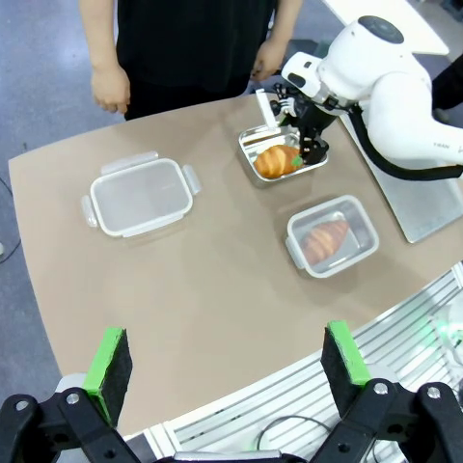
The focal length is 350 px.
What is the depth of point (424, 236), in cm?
79.9
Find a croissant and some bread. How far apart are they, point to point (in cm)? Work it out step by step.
Croissant: at (324, 240), depth ≈ 67.7 cm
Bread: at (275, 163), depth ≈ 71.1 cm
Offset across the image ≈ 18.5 cm
Depth offset = 71.1 − 67.7 = 3.4 cm
Distance = √(offset across the image² + depth offset²) = √(18.5² + 3.4²) = 18.8 cm
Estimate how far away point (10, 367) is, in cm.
122.1
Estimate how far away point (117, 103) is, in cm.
67.6
